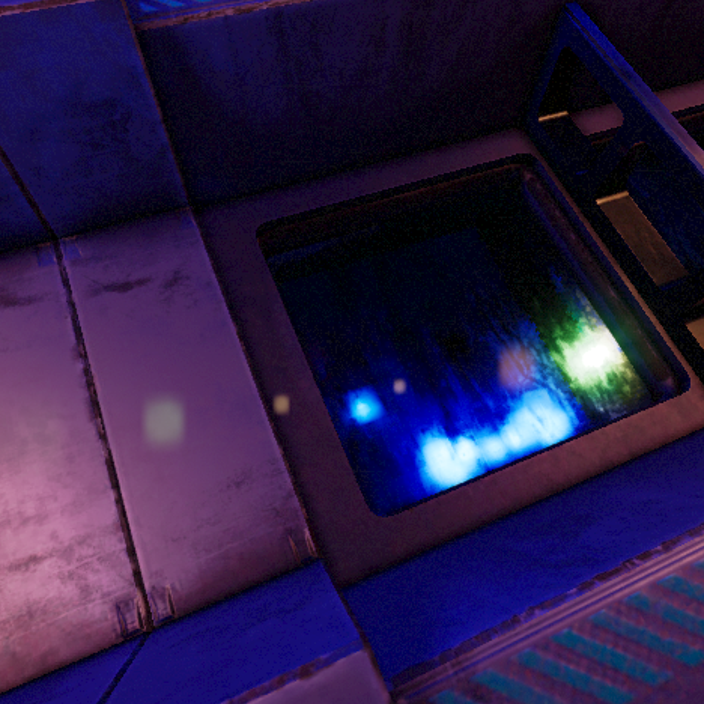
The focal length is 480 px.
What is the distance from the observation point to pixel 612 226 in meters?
1.83

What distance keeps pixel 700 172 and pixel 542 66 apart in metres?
0.78

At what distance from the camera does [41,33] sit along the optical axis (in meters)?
1.22

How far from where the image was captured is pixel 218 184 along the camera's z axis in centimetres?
177

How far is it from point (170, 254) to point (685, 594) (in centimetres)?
157

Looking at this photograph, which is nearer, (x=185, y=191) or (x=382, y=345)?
(x=185, y=191)

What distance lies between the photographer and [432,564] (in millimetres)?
1195

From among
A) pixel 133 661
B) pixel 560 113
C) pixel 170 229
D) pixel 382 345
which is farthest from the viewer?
pixel 560 113

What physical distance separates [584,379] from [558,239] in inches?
23.9

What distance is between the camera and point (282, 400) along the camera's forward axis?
59.0 inches

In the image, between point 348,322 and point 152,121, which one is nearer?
point 152,121

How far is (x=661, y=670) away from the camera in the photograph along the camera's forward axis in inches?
30.4

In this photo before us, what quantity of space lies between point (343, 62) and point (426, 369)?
106 centimetres

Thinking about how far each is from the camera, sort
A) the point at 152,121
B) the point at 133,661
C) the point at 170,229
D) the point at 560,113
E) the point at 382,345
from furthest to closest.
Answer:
the point at 560,113
the point at 382,345
the point at 170,229
the point at 152,121
the point at 133,661

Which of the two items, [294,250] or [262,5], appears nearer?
[262,5]

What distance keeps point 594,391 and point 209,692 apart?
1632 mm

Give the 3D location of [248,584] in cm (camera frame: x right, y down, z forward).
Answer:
(-26, 58, 115)

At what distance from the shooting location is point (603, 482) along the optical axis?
137 cm

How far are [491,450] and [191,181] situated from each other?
140cm

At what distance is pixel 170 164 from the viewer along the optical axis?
1.54 meters

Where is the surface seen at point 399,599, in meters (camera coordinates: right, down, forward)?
(0.11, 0.57, 1.05)

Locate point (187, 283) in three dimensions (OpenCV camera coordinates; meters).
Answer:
(-0.51, -0.21, 1.52)

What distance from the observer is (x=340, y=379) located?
68.5 inches
